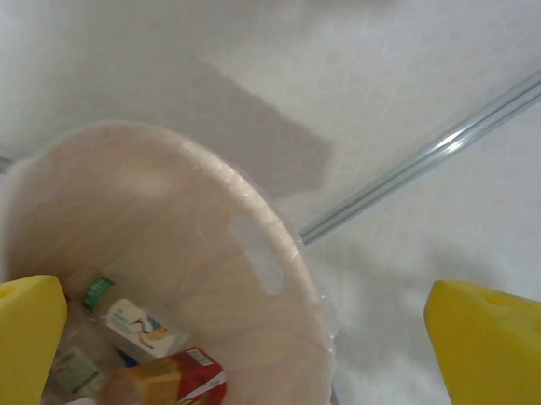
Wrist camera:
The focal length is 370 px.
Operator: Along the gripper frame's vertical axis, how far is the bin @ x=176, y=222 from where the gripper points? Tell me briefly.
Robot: You'd move 15.8 cm down.
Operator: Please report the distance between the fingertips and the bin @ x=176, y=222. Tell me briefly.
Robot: 30.6 cm, roughly.
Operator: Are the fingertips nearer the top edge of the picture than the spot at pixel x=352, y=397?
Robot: Yes.
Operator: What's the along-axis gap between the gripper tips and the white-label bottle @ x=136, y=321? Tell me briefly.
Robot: Approx. 18.3 cm.
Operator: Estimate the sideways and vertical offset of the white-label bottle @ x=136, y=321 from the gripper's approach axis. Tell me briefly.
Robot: Go 11.1 cm to the left and 23.3 cm down.
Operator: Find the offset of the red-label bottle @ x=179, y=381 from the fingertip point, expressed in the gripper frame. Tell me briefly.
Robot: 5.3 cm to the left, 21.0 cm down and 10.6 cm forward.
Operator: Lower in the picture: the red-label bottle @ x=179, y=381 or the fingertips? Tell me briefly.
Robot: The red-label bottle @ x=179, y=381 is lower in the picture.
